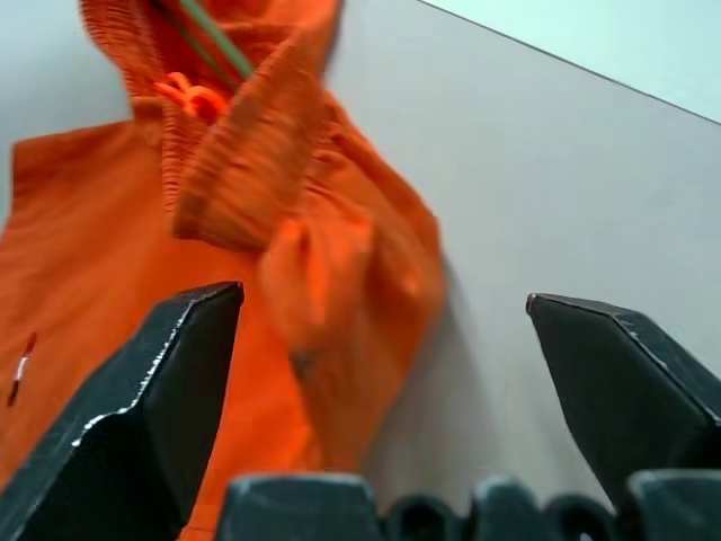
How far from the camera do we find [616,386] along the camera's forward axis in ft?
0.238

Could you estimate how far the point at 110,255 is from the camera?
249 mm

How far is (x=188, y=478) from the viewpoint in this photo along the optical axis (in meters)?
0.068

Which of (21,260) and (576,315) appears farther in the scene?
(21,260)

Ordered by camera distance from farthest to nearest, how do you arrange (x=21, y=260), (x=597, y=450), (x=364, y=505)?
(x=21, y=260)
(x=597, y=450)
(x=364, y=505)

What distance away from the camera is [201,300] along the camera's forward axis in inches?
3.15

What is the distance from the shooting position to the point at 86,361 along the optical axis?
0.701ft

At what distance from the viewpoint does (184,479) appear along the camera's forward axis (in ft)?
0.219

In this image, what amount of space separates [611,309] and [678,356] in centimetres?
1.5

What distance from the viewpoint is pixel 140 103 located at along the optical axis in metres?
0.200

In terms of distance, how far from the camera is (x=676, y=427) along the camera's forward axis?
0.200 ft

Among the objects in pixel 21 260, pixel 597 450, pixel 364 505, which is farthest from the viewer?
pixel 21 260

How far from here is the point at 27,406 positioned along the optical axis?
21.0 centimetres

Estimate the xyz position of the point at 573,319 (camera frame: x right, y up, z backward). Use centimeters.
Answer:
(4.2, -1.0, -8.7)

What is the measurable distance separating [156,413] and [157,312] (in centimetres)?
2.0

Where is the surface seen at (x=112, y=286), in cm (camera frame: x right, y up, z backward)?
(-13.0, -0.9, -23.7)

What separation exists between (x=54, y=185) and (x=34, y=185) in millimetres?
12

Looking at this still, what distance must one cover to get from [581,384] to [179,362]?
0.232 ft

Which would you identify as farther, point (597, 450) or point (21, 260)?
point (21, 260)

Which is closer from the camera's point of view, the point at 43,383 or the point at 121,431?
the point at 121,431

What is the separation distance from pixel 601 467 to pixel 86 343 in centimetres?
22.6

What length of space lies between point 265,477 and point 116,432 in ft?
0.066

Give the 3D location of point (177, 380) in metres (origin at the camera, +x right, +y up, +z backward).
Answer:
(-0.026, -0.016, -0.065)
